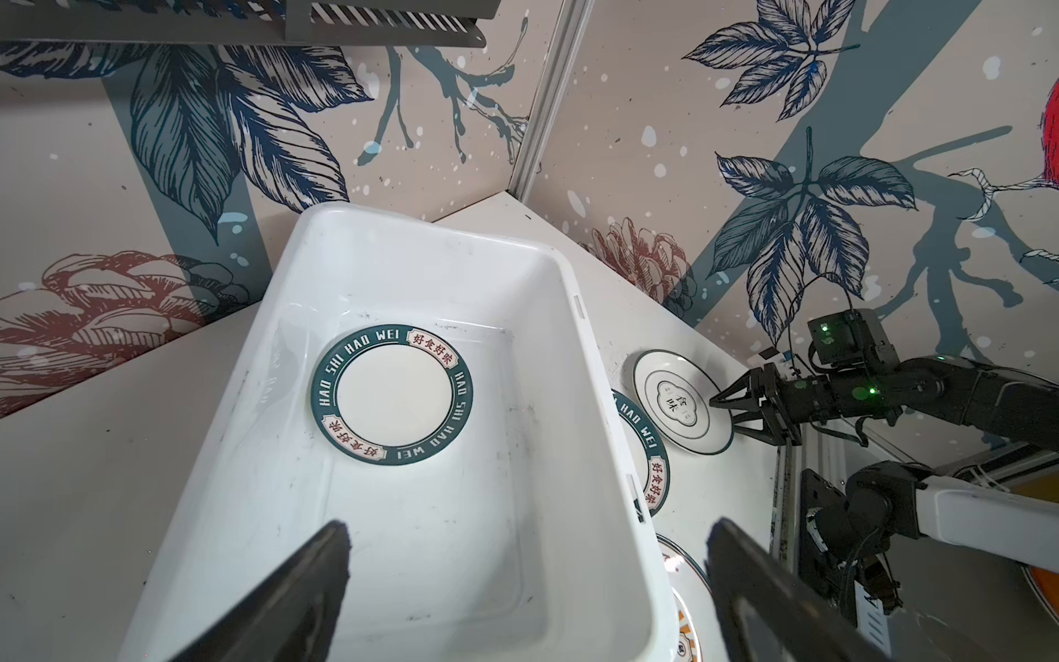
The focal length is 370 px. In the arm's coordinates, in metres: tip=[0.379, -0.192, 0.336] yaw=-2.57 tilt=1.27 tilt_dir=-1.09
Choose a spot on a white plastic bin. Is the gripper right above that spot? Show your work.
White plastic bin: pixel (505, 561)
Where the gripper would land: below the picture
Gap right in the picture ≈ 0.077 m
Gap up in the picture ≈ 0.081 m
Picture right, in the arm's axes = (cos(yaw), sin(yaw)) = (cos(-2.57), sin(-2.57)) = (-0.841, -0.541)
Picture up, in the arm's axes = (-sin(yaw), cos(yaw)) = (0.541, -0.841)
Move = gap right × picture right + gap up × picture up = 0.077 × (-0.841, -0.541) + 0.081 × (0.541, -0.841) = (-0.021, -0.110) m
Goal = tip + move = (0.379, -0.192) + (-0.021, -0.110) = (0.358, -0.302) m
Distance to move = √((-0.021)² + (-0.110)²) = 0.112 m
Lined up (within 0.02 m)? 0.112 ≥ 0.02, so no
